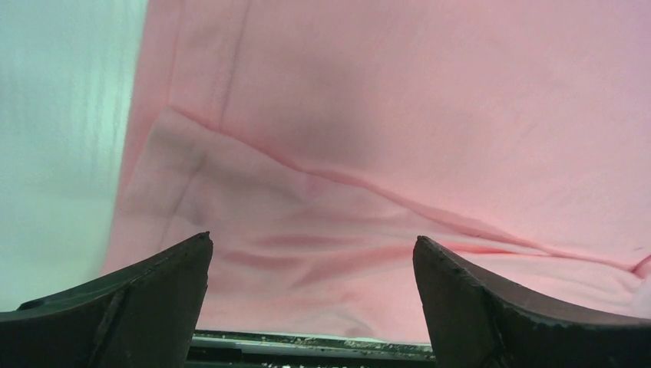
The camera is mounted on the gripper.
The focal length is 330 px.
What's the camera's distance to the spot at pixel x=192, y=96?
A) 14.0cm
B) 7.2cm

A) 14.0cm

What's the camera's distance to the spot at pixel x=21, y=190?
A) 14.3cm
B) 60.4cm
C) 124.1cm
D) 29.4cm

A) 14.3cm

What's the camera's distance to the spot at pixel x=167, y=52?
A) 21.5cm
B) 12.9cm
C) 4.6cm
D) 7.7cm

B) 12.9cm

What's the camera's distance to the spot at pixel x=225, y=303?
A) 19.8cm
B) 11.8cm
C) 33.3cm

A) 19.8cm

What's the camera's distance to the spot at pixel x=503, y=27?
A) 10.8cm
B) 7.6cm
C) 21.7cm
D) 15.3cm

D) 15.3cm

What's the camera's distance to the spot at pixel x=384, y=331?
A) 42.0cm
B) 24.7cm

B) 24.7cm

